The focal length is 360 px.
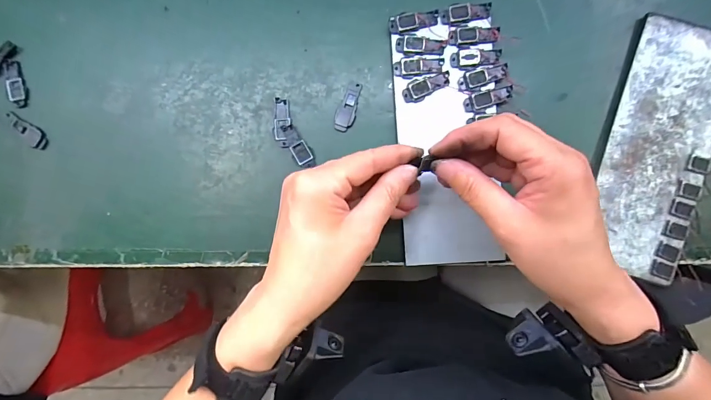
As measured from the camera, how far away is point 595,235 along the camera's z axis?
7.79 inches

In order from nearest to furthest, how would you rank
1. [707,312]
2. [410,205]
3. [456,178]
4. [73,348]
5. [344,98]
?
1. [456,178]
2. [410,205]
3. [344,98]
4. [73,348]
5. [707,312]

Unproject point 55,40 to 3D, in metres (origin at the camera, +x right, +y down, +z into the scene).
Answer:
(-0.253, -0.134, 0.304)

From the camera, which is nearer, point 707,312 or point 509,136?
point 509,136

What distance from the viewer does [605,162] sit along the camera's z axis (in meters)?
0.288

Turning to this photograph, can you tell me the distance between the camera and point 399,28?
290 millimetres

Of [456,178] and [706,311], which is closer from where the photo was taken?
[456,178]

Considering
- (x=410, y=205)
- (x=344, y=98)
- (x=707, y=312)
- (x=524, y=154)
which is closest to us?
(x=524, y=154)

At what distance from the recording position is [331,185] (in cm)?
21.2

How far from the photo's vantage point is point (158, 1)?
304 millimetres

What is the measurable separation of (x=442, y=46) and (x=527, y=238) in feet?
0.554

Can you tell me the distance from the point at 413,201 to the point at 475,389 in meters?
0.136

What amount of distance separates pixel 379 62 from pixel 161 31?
7.30 inches

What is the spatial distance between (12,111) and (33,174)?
0.056 meters

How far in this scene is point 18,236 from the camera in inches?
12.18

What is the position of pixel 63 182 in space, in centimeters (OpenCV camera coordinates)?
(-24.9, -1.5, 30.8)

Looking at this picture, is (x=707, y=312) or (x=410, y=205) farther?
(x=707, y=312)

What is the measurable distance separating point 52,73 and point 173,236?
173 millimetres

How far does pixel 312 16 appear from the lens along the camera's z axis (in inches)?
11.87

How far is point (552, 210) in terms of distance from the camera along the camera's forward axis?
0.200 metres

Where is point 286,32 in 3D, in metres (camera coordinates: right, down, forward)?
(-0.058, -0.140, 0.301)

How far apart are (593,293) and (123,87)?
378 millimetres

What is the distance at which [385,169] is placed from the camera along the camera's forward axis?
0.236m
